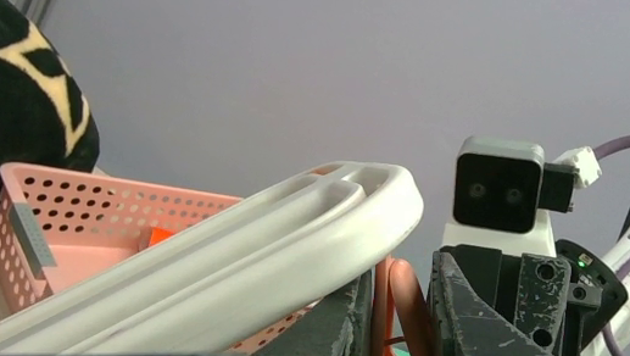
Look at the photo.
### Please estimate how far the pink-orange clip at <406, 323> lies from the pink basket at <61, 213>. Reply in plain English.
The estimated distance from the pink basket at <61, 213> to the pink-orange clip at <406, 323> is 19.8 in.

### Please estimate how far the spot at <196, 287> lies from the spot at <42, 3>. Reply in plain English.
The estimated distance from the spot at <42, 3> to the spot at <196, 287> is 32.9 in.

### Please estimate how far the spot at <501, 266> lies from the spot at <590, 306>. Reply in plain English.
The estimated distance from the spot at <590, 306> to the spot at <501, 266> is 1.8 in.

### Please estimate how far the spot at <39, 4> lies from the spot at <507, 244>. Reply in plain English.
The estimated distance from the spot at <507, 244> to the spot at <39, 4> is 31.7 in.

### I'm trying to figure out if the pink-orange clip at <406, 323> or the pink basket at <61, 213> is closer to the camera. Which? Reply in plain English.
Comparing the pink-orange clip at <406, 323> with the pink basket at <61, 213>, the nearer to the camera is the pink-orange clip.

